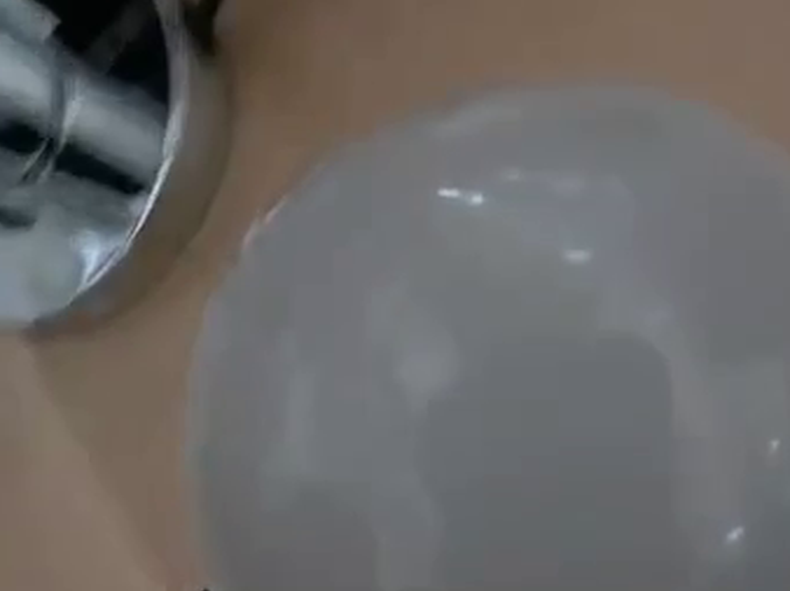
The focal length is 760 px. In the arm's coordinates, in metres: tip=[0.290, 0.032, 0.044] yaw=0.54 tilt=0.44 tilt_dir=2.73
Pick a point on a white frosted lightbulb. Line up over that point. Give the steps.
White frosted lightbulb: at (564, 430)
Spot straight below the gripper: (488, 542)
Error right in the image ≈ 0.014 m
Error up in the image ≈ 0.017 m
Image right, in the arm's axes = (cos(yaw), sin(yaw)) = (cos(0.54), sin(0.54)) = (0.858, 0.514)
Image up, in the arm's axes = (-sin(yaw), cos(yaw)) = (-0.514, 0.858)
Move = error right × image right + error up × image up = 0.014 × (0.858, 0.514) + 0.017 × (-0.514, 0.858) = (0.003, 0.022) m
New position = tip + move = (0.290, 0.032) + (0.003, 0.022) = (0.293, 0.054) m
Length of the move = √(0.003² + 0.022²) = 0.022 m
Lined up before moving (within 0.02 m)? 0.022 ≥ 0.02, so no
